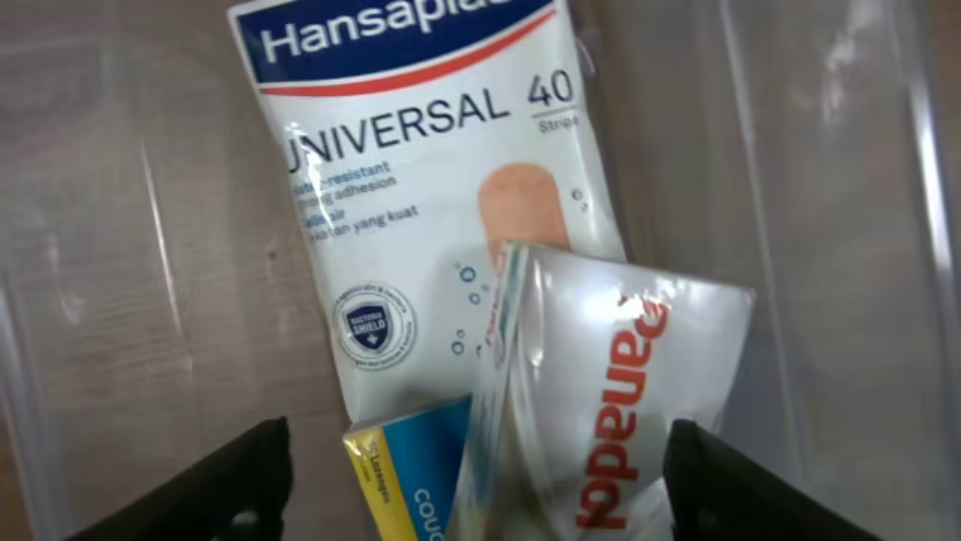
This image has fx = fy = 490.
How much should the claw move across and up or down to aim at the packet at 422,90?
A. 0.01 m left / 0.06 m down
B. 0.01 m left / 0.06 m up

B

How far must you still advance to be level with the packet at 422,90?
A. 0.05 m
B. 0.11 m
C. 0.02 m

A

